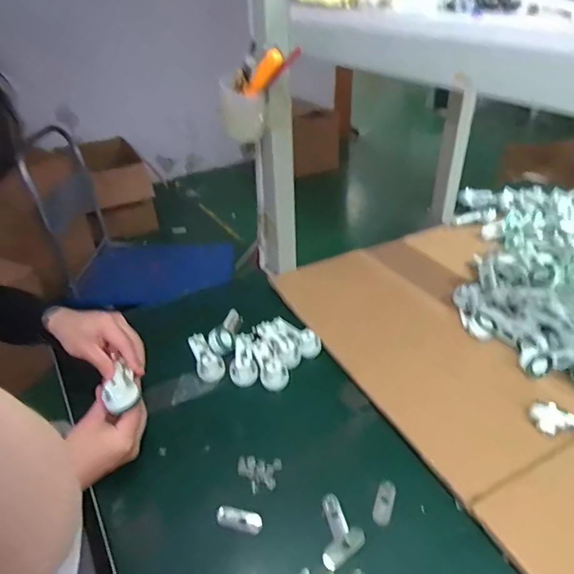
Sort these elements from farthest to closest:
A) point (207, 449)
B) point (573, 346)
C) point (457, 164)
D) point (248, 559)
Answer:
point (457, 164), point (573, 346), point (207, 449), point (248, 559)

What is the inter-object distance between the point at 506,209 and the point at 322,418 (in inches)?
27.34

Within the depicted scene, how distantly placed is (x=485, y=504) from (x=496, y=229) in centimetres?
62.7

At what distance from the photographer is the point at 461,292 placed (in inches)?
29.80

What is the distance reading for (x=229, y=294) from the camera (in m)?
0.96

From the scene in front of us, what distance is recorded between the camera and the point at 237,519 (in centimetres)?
49.0

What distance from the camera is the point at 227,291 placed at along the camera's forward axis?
3.149 feet

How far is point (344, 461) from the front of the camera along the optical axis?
0.55m

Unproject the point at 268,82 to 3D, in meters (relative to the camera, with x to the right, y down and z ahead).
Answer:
(-0.027, -0.298, 0.652)

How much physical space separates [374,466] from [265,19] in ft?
2.03

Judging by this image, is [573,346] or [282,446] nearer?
[282,446]

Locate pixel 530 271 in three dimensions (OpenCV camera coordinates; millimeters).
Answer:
(408, -27, 750)

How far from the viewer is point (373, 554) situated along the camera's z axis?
1.503 ft

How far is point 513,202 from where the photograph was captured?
102.7cm

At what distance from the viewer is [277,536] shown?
0.48 meters

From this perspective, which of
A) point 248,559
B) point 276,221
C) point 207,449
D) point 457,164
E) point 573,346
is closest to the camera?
point 248,559

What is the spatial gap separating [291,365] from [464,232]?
21.35 inches

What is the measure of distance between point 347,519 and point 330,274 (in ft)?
1.42

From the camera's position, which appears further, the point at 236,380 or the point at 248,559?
the point at 236,380

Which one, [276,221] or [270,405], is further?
[276,221]

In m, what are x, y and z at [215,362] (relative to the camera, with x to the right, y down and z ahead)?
(-0.106, 0.112, 0.661)

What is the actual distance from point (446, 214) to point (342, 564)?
0.82 meters

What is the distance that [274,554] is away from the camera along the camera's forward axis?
46.2cm
